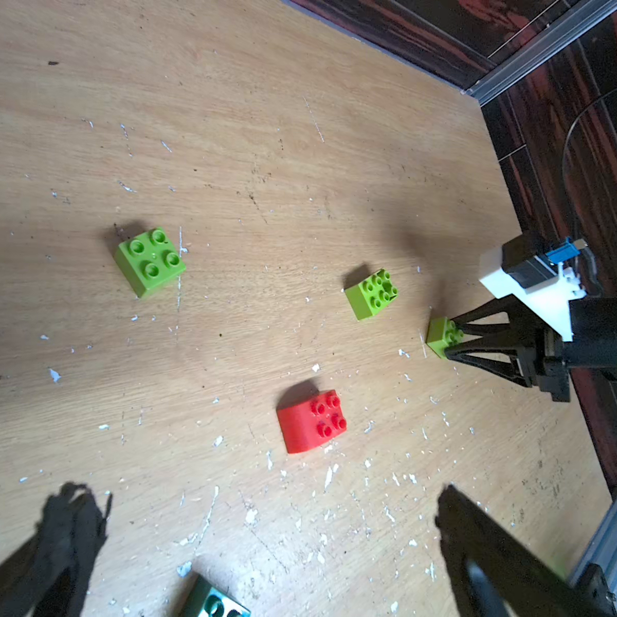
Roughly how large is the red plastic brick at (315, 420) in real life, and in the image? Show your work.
Physical size ≈ 4.9 cm
Edges: (283, 433), (341, 411)
Size in pixels = √((341 - 283)² + (433 - 411)²) = 62 px
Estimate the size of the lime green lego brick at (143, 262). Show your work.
Physical size ≈ 3.6 cm
Edges: (124, 274), (174, 246)
Size in pixels = √((174 - 124)² + (274 - 246)²) = 57 px
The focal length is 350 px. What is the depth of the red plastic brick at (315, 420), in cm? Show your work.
Distance from the camera = focal length · physical size / size in pixels = 350 · 4.9 / 62 = 27.7 cm
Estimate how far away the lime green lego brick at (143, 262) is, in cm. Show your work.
Distance from the camera = focal length · physical size / size in pixels = 350 · 3.6 / 57 = 22.1 cm
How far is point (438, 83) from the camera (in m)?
0.589
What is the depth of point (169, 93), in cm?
28.6
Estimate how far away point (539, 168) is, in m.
0.636
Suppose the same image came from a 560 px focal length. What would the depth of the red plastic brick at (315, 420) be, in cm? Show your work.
Distance from the camera = focal length · physical size / size in pixels = 560 · 4.9 / 62 = 44.3 cm
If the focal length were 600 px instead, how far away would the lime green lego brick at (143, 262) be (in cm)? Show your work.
Distance from the camera = focal length · physical size / size in pixels = 600 · 3.6 / 57 = 37.9 cm
